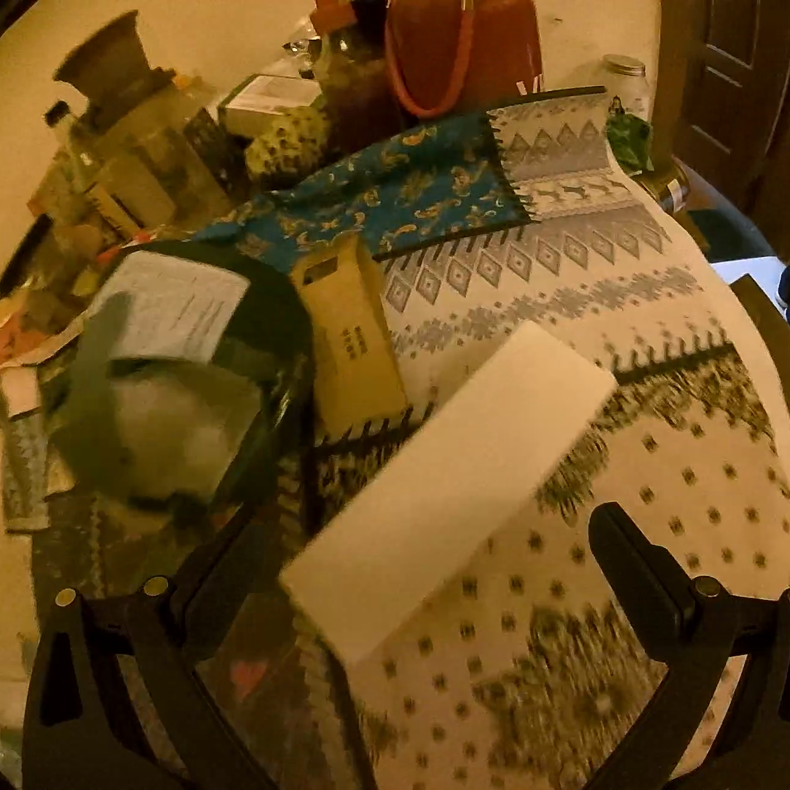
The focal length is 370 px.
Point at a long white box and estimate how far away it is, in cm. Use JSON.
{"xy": [452, 468], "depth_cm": 14.4}
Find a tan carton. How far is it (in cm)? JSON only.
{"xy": [352, 346], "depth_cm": 16.1}
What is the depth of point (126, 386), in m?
0.095
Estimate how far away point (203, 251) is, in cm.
12.8
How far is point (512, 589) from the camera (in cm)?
13.2
